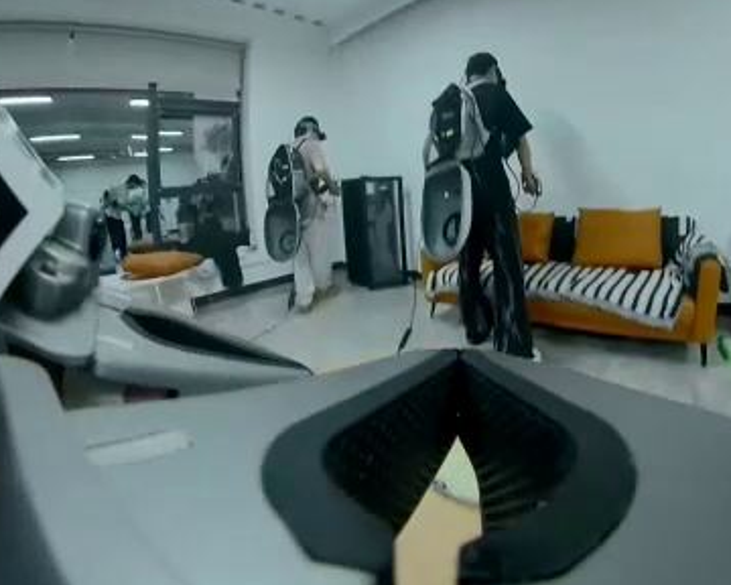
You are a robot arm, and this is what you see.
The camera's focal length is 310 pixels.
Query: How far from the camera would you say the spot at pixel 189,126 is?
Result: 2.66 metres
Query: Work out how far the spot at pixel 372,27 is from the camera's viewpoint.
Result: 2.41 metres
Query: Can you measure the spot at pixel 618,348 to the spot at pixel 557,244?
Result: 0.77 metres
